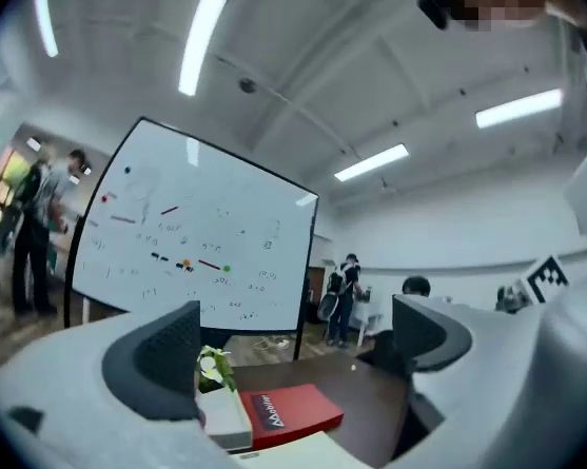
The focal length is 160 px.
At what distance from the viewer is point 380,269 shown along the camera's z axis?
3.244 m

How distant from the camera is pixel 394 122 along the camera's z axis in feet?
6.278

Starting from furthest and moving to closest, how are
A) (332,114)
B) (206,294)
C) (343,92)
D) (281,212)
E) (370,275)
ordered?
(370,275) → (332,114) → (343,92) → (281,212) → (206,294)

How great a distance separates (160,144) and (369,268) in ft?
13.001

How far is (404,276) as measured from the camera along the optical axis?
2.825 m

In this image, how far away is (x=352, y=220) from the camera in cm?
420.1

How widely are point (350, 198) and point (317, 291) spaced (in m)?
2.666

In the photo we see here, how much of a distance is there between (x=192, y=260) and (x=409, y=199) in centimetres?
398.2

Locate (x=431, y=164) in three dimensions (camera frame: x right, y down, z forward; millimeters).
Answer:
(2661, -1309, 2327)

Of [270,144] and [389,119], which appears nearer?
[389,119]

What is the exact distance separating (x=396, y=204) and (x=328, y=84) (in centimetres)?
286.9

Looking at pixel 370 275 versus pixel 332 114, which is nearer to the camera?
pixel 332 114

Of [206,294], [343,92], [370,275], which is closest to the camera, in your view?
[206,294]

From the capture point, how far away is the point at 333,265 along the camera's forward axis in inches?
166.29

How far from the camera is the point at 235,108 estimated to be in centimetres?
231.4

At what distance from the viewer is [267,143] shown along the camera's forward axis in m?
2.888

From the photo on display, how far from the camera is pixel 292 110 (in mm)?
2094

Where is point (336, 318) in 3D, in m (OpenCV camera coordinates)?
(0.730, 1.446, 2.512)

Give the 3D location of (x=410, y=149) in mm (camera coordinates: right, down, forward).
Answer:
(2077, -1493, 2222)

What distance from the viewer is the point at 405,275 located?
9.201 feet

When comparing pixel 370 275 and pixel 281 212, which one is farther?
pixel 370 275

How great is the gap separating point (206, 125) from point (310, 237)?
3186mm

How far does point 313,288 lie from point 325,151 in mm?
3445
